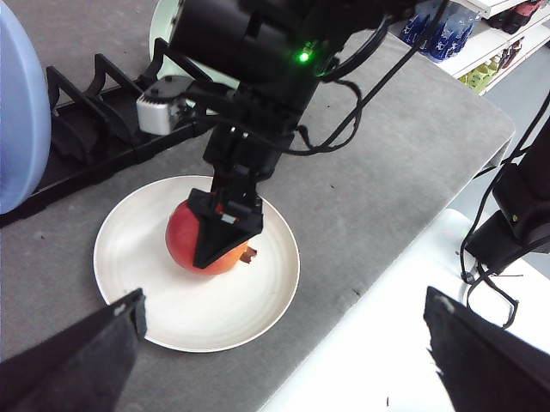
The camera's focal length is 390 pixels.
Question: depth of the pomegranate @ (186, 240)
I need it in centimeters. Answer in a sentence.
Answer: The camera is separated from the pomegranate @ (186, 240) by 35.8 centimeters.

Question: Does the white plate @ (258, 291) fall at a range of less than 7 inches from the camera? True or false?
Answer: false

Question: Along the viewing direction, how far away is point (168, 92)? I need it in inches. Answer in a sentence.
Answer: From where the picture was taken, point (168, 92) is about 11.0 inches away.

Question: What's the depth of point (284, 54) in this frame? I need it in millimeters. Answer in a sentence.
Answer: Seen from the camera, point (284, 54) lies at a depth of 257 millimeters.

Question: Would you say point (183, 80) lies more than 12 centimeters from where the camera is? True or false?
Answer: true

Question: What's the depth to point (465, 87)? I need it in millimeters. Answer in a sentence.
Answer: Relative to the camera, point (465, 87) sits at a depth of 871 millimeters.

